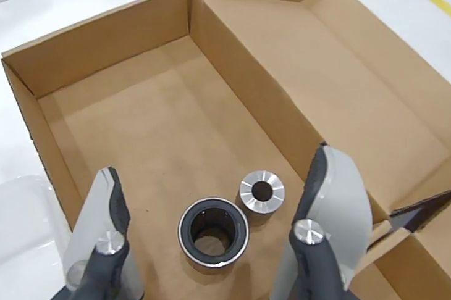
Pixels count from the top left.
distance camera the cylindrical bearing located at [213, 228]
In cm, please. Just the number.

25.2

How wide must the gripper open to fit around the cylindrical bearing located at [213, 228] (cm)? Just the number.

5.1

